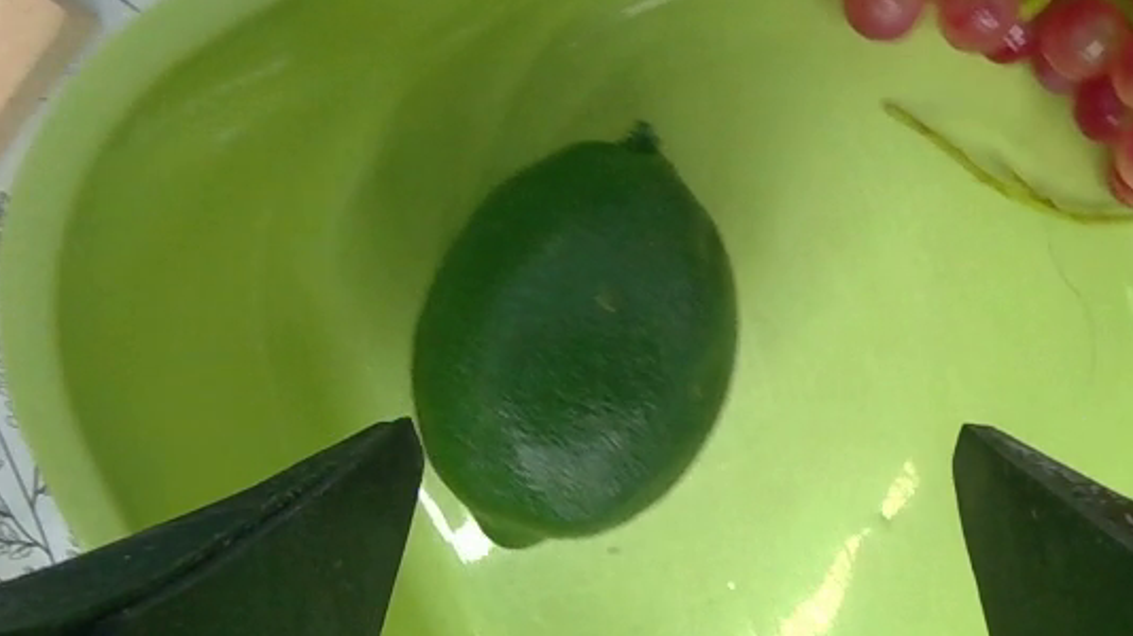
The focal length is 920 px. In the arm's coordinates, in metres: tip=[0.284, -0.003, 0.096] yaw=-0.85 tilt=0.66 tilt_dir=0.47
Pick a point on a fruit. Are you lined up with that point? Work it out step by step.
Fruit: pixel (576, 323)
Where the gripper would land if lowered vertically: (657, 391)
Offset right in the image ≈ -0.015 m
Offset up in the image ≈ 0.015 m
Image right, in the arm's axes = (cos(yaw), sin(yaw)) = (cos(-0.85), sin(-0.85)) = (0.660, -0.751)
Image up, in the arm's axes = (-sin(yaw), cos(yaw)) = (0.751, 0.660)
Move = offset right × image right + offset up × image up = -0.015 × (0.660, -0.751) + 0.015 × (0.751, 0.660) = (0.001, 0.021) m
New position = tip + move = (0.284, -0.003) + (0.001, 0.021) = (0.285, 0.018) m
Distance to move = √(0.001² + 0.021²) = 0.021 m
Lined up (within 0.02 m)? 0.021 ≥ 0.02, so no
